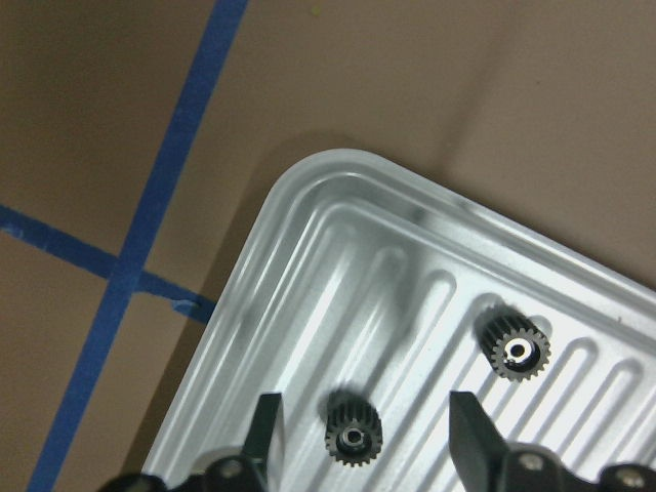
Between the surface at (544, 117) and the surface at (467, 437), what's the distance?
Approx. 109 millimeters
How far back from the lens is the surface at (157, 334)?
Approx. 182 millimeters
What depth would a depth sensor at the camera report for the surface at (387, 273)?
Approx. 175 millimeters
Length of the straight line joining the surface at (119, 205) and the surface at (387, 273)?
Approx. 100 millimeters
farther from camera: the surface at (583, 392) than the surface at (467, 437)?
Yes
